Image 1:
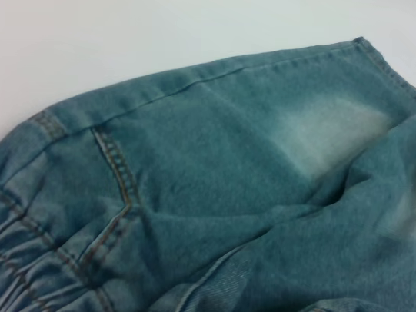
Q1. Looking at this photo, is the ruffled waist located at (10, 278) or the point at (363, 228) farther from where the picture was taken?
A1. point at (363, 228)

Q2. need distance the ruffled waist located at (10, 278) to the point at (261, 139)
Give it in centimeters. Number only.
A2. 21.0

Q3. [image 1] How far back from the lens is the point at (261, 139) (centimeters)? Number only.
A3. 36.5

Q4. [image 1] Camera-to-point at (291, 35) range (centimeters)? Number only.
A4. 50.0

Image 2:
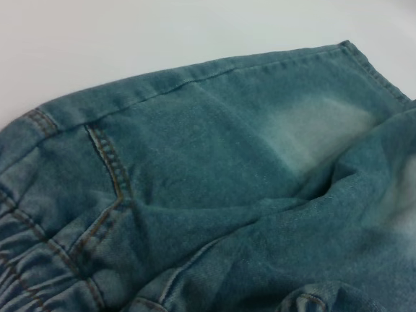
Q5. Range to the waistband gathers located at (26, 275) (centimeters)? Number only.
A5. 21.3

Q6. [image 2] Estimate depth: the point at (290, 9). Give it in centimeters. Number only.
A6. 55.1

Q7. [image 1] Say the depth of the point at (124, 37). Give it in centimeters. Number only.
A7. 37.9

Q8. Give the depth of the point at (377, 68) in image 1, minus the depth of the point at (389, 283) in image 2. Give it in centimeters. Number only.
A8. 22.3

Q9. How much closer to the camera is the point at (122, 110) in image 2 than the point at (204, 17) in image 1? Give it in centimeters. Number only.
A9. 13.6

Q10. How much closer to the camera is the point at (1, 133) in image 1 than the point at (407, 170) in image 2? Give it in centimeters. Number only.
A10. 12.8

